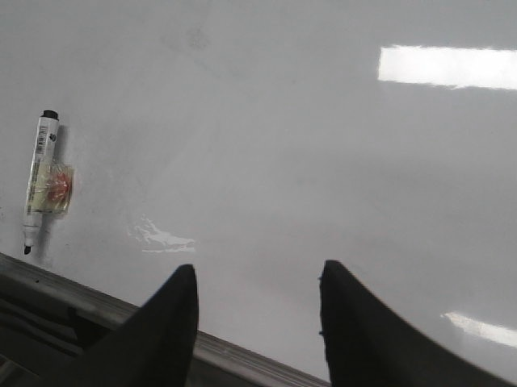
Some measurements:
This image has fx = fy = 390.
Q1. How far do the fingertips need to slide left or right to match up with the marker seen at column 49, row 122, in meters?
A1. 0.193m left.

Q2. How far does the hand have to reach forward to get level with the marker seen at column 49, row 122, in meters?
A2. 0.271m.

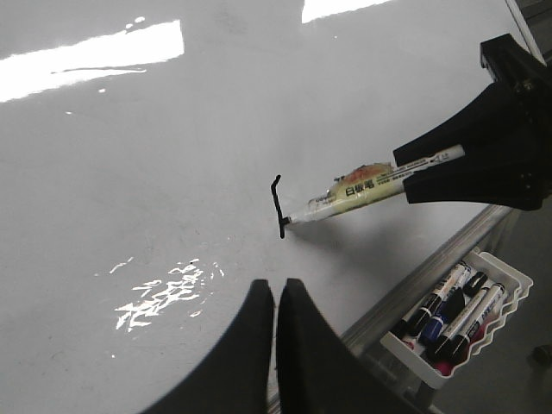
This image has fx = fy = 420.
Q3. How far do the fingertips need to slide left or right to match up with the whiteboard seen at column 142, row 159, in meters?
A3. 0.071m left.

Q4. How far does the hand have to reach forward to get level with the whiteboard seen at column 142, row 159, in meters?
A4. 0.127m.

